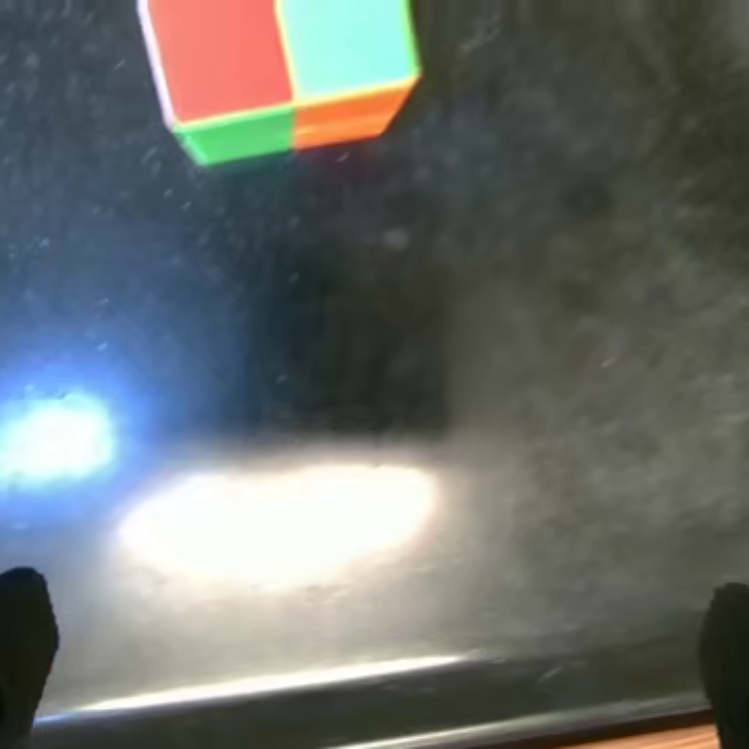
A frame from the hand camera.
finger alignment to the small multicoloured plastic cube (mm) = left 19, up 64
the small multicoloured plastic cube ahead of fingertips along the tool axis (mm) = 69
